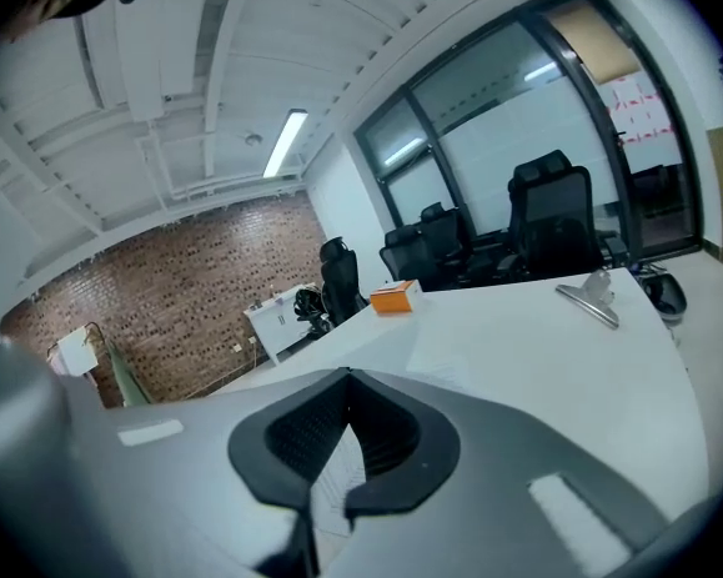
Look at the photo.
nearest to cam (the spot at pixel x=430, y=227|the spot at pixel x=232, y=220)	The spot at pixel x=430, y=227.
the spot at pixel x=398, y=124 depth from viewpoint	182 centimetres.
nearest pick (the spot at pixel x=279, y=140, the spot at pixel x=236, y=317)	The spot at pixel x=279, y=140.
camera range to the spot at pixel x=249, y=202	250 centimetres.
depth of the spot at pixel x=515, y=216	135 centimetres.
